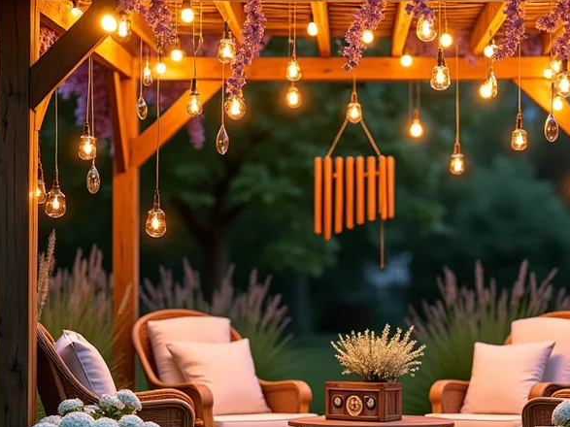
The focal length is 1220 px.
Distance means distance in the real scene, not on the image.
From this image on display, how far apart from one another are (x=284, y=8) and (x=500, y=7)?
4.73 ft

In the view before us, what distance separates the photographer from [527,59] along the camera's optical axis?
8.13 metres

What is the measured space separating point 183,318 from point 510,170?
2006cm

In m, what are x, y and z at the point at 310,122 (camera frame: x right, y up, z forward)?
(0.29, 1.03, 13.85)

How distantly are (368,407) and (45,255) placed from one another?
6.45 feet

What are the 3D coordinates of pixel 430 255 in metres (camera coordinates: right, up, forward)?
(3.09, -0.90, 25.64)

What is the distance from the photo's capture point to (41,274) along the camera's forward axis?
643 centimetres

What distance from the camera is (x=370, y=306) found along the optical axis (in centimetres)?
2602

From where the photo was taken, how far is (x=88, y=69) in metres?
7.26

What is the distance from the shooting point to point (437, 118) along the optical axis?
16.3m

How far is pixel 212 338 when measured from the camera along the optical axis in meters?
7.96

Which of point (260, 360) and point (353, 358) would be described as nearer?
point (353, 358)

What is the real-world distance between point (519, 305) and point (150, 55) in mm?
3168

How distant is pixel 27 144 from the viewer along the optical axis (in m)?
5.42

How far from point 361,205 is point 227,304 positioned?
69.8 inches

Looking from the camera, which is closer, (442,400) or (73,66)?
(73,66)

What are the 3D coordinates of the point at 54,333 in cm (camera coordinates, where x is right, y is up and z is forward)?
(-135, -71, 723)

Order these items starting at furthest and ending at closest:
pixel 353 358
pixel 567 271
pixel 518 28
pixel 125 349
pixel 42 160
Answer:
pixel 567 271 > pixel 42 160 > pixel 125 349 > pixel 353 358 > pixel 518 28

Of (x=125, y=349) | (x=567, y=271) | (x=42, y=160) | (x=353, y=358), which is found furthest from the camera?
(x=567, y=271)

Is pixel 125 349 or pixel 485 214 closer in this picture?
pixel 125 349

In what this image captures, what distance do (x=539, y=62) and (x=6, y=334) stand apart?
14.2 feet

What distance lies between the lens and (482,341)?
331 inches

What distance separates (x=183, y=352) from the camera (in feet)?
24.8
